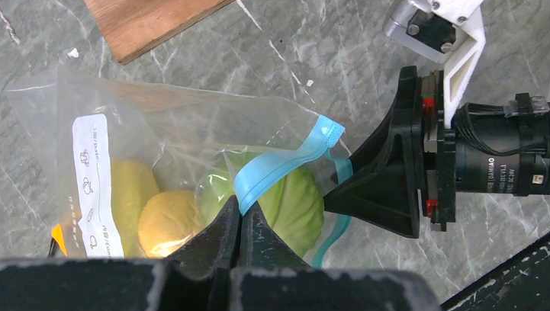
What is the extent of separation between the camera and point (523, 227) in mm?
328

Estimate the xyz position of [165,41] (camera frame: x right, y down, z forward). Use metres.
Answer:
(-0.117, -0.122, 0.350)

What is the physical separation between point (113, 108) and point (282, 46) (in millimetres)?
187

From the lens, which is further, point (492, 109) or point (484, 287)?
point (484, 287)

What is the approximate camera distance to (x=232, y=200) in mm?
134

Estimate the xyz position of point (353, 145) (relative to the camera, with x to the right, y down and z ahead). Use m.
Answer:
(0.079, -0.010, 0.337)

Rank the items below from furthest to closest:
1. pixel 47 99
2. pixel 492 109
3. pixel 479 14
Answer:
pixel 47 99, pixel 492 109, pixel 479 14

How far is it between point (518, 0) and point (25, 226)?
1.852ft

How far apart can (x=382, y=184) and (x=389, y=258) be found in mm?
133

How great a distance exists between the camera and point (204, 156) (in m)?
0.314

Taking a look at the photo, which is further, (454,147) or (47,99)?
(47,99)

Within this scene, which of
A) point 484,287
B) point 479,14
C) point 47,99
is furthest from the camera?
point 47,99

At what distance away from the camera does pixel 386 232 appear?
0.329 m

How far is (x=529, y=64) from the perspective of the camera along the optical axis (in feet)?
1.119

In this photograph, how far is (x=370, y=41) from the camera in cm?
34.6

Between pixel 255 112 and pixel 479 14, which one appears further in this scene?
pixel 255 112

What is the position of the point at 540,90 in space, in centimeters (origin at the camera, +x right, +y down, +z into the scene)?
(26.3, -6.5, 33.9)

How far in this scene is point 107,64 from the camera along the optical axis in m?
0.349

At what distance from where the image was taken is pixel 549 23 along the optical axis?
1.129ft

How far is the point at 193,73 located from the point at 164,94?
37 millimetres

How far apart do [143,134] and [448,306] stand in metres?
0.345

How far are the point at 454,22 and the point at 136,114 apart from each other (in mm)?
283

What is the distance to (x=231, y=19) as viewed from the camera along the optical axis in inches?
13.80
